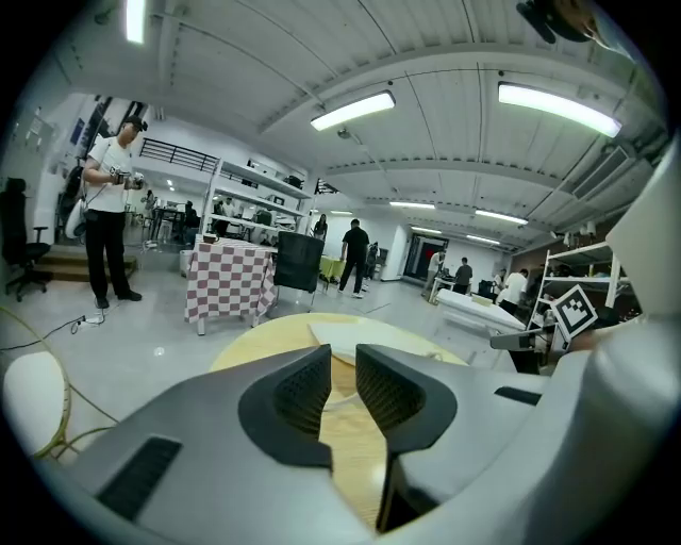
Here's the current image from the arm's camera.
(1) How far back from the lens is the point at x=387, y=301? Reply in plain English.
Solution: In camera coordinates, the point at x=387, y=301 has a depth of 144.5 inches.
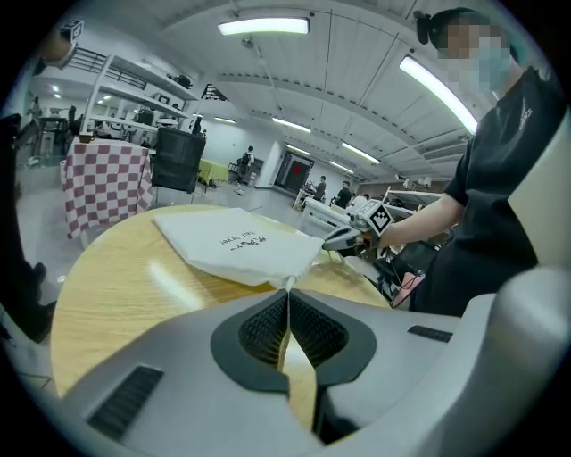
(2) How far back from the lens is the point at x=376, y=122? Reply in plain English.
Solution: In camera coordinates, the point at x=376, y=122 has a depth of 81.7 inches.
